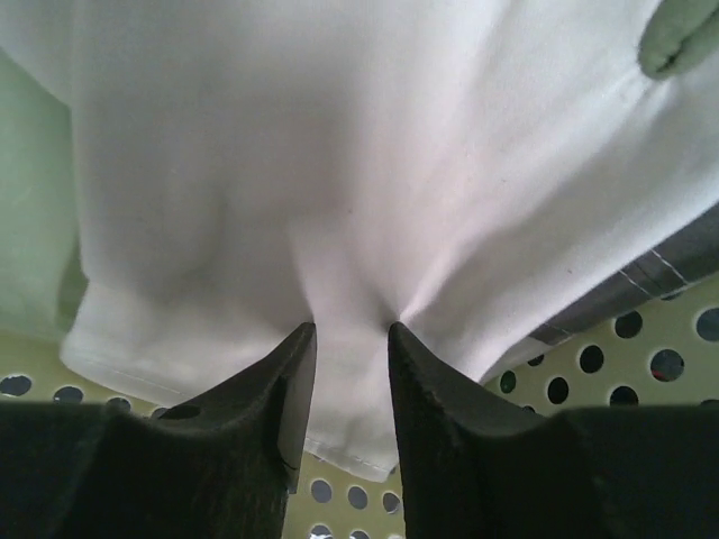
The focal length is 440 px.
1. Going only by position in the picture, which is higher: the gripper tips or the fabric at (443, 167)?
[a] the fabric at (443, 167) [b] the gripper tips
[a] the fabric at (443, 167)
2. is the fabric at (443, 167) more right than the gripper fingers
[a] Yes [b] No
[a] Yes
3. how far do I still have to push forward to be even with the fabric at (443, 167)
0.008 meters.
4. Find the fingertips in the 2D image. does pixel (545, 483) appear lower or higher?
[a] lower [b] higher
[a] lower
